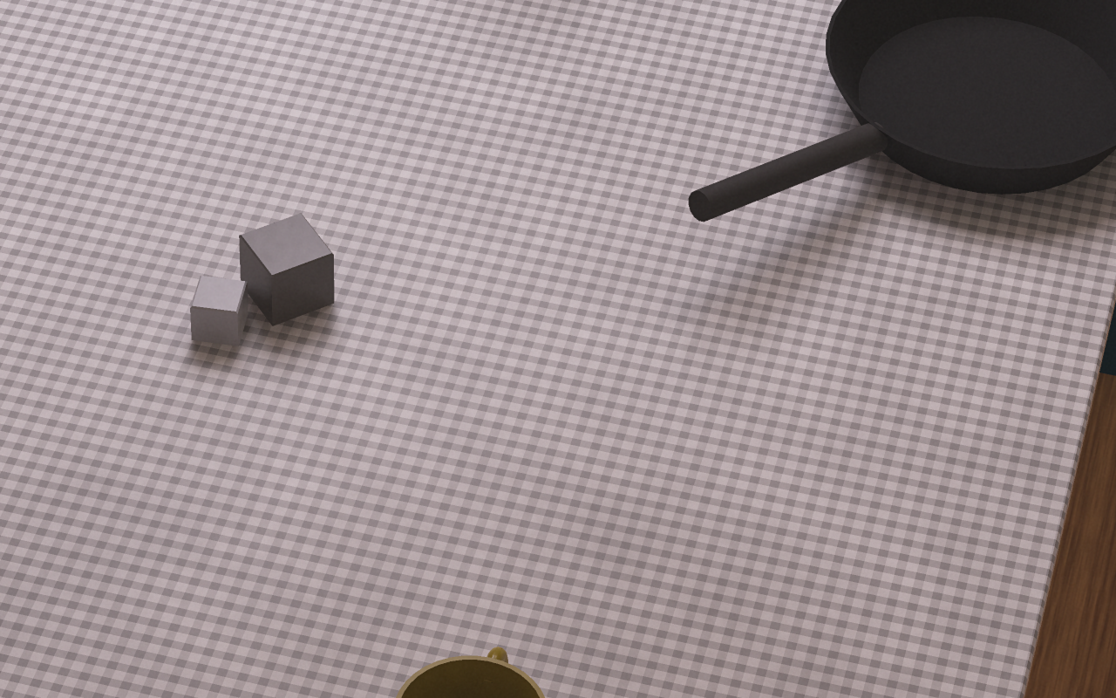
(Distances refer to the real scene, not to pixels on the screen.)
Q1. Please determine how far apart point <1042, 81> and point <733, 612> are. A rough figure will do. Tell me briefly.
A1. About 2 feet.

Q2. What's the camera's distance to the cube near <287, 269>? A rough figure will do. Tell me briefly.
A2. 8 feet.

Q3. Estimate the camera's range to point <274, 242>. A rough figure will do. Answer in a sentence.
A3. I'd say 9 feet.

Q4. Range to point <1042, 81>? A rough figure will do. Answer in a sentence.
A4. It's about 9 feet away.

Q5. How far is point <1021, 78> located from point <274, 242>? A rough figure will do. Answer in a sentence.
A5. The distance is about 2 feet.

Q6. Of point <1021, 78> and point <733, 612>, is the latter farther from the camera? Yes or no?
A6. No.

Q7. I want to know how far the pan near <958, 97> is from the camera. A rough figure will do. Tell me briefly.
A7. Looks like 9 feet.

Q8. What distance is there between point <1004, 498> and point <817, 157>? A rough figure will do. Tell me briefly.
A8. Somewhere around 1 foot.

